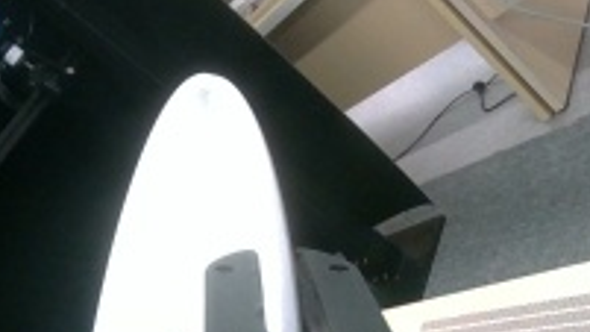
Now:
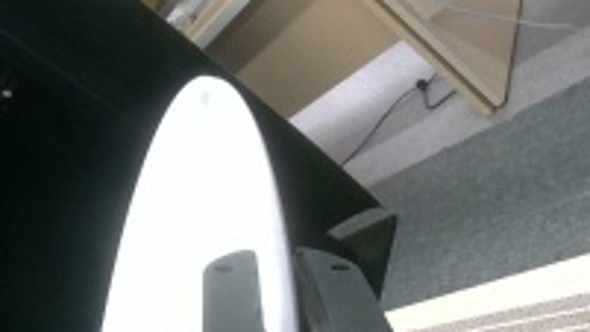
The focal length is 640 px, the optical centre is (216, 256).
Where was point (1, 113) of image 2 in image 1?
[63, 89]
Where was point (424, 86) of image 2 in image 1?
[481, 88]
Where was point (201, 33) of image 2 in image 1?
[262, 21]
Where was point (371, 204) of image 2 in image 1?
[421, 201]
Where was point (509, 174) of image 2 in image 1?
[564, 181]
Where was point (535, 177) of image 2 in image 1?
out of view
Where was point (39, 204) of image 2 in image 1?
[93, 180]
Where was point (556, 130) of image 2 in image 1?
out of view
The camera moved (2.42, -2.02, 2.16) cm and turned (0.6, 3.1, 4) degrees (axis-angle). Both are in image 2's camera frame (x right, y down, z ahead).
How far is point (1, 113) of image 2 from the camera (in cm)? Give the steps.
In image 1: (63, 89)
Lens distortion: small
Without the rotation = (63, 89) rotated by (-0.6, -3.1, -4) degrees = (15, 106)
Shift in x = 15 − 1 = 14 px
Pixels from centre = 15 − 216 = -201 px
Depth = (focal length × move right − pixels from centre × move ahead) / shift = (640 × 2.42 − (-201) × 2.16) / 14 = (1548.8 − (-434.16)) / 14 = 1982.96 / 14 = 141.6 cm
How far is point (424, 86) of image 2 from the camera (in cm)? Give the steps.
In image 1: (481, 88)
Lens distortion: small
Without the rotation = (481, 88) rotated by (-0.6, -3.1, -4) degrees = (429, 82)
Shift in x = 429 − 424 = 5 px, too small to triangulate
Depth by eye ≈ 207.3 cm
